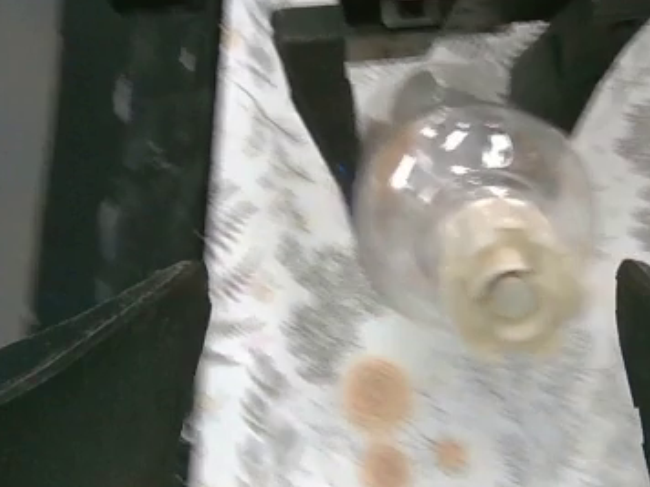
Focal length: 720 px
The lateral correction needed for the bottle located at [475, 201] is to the right.
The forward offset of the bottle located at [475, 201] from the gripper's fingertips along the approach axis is 0.9 inches.
